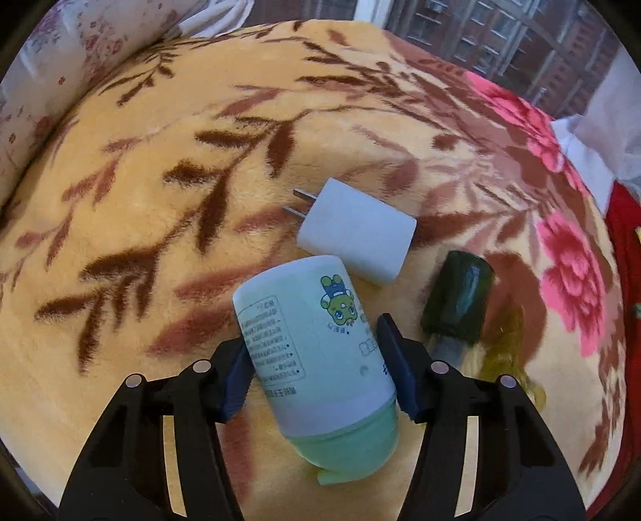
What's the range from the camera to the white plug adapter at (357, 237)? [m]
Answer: I'd estimate 0.114 meters.
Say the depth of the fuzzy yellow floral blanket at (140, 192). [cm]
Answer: Somewhere near 12.1 centimeters.
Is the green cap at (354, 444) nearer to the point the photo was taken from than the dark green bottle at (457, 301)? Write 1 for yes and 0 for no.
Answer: 1
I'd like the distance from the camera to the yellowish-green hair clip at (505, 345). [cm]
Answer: Close to 11.5 centimeters.
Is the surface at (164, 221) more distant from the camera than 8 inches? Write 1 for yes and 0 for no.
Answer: 0
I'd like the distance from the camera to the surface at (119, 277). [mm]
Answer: 102 millimeters from the camera.
